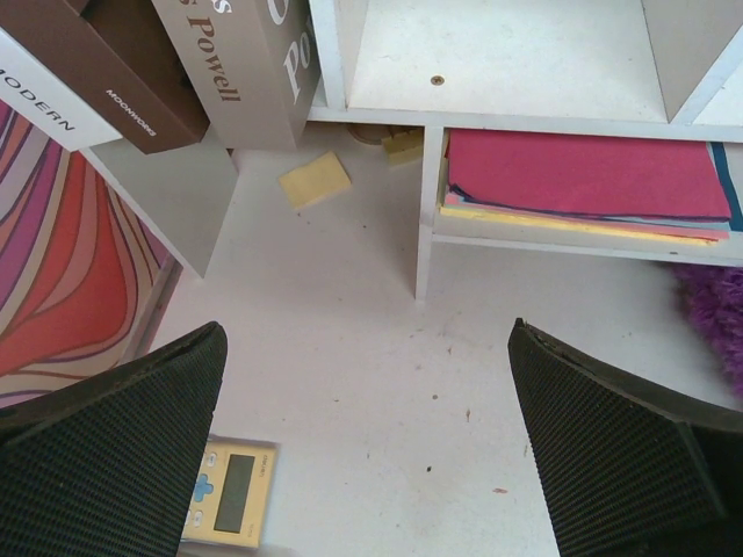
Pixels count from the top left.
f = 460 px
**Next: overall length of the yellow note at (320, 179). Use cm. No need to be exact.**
7 cm

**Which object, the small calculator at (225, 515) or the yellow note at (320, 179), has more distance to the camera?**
the yellow note

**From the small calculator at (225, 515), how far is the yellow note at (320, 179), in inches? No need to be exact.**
14 in

